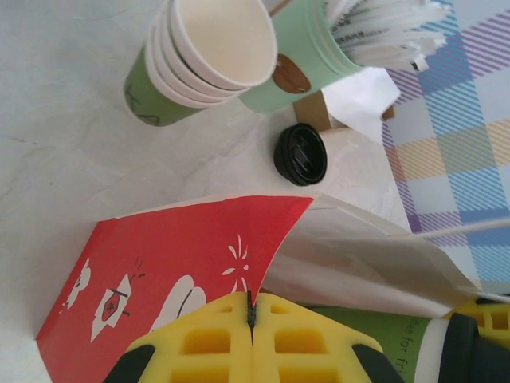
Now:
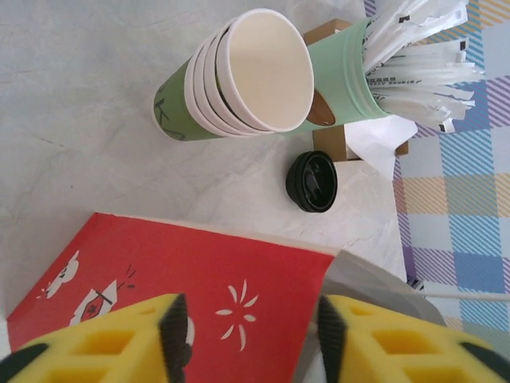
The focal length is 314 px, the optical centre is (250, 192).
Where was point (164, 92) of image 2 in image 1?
[131, 76]
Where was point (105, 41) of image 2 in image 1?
[66, 36]
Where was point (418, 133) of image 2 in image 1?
[402, 97]
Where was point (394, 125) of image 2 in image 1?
[375, 91]
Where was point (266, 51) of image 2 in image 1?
[223, 14]
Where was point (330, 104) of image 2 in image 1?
[303, 69]
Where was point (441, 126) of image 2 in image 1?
[414, 65]
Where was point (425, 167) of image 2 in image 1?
[415, 131]
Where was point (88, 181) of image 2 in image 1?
[68, 177]
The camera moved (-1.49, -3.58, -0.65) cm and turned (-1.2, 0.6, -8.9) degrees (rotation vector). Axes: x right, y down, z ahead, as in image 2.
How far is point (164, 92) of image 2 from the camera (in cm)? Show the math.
Match in image 1: (131, 76)
Lens distortion: small
Corrected for the turn = (131, 76) rotated by (1.2, -0.6, 8.9) degrees = (146, 50)
Parallax in y = 50 - 92 = -42 px
Pixels from centre = 50 - 192 = -142 px
Depth = (focal length · move down - pixels from centre · move ahead) / parallax = (314 · (-3.58) - (-142) · (-0.65)) / (-42) = (-1124.12 - 92.3) / (-42) = -1216.42 / (-42) = 29.0 cm
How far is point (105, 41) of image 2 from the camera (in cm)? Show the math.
Match in image 1: (66, 36)
Lens distortion: small
Corrected for the turn = (66, 36) rotated by (1.2, -0.6, 8.9) degrees = (87, -1)
Parallax in y = -1 - 41 = -42 px
Pixels from centre = -1 - 192 = -193 px
Depth = (focal length · move down - pixels from centre · move ahead) / parallax = (314 · (-3.58) - (-193) · (-0.65)) / (-42) = (-1124.12 - 125.45) / (-42) = -1249.57 / (-42) = 29.8 cm
